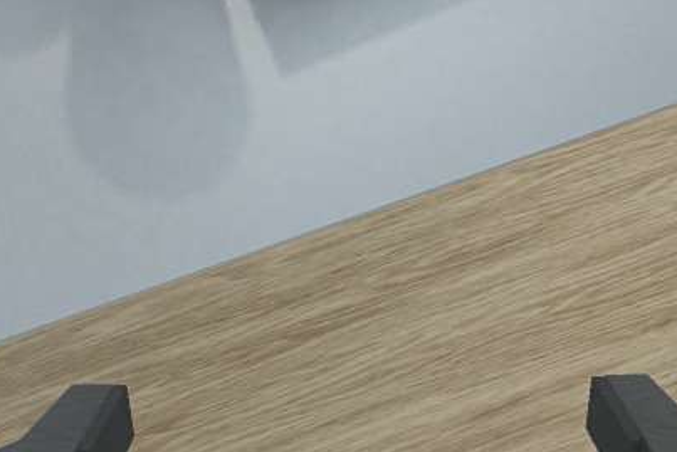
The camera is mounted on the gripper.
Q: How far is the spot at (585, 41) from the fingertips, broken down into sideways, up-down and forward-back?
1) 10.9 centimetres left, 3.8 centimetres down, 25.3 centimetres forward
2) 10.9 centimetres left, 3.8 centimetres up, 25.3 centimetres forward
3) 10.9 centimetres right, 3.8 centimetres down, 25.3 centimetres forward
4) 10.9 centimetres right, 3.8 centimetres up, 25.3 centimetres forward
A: 4
